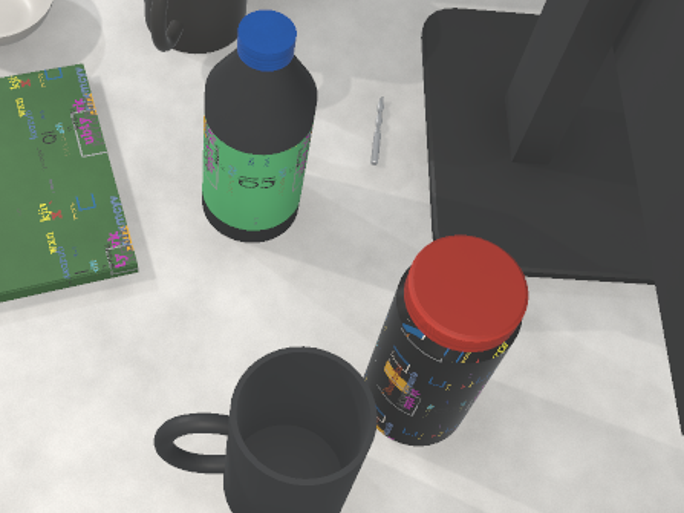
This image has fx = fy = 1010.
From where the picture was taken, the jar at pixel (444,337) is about forty-six centimetres away.
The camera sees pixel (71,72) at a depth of sixty-seven centimetres.
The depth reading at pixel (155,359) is fifty-eight centimetres.
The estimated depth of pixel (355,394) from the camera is forty-nine centimetres.
